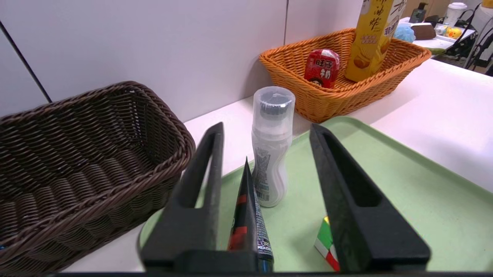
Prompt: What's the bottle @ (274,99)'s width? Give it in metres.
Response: 0.037 metres

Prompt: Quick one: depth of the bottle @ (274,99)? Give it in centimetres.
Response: 23.1 centimetres

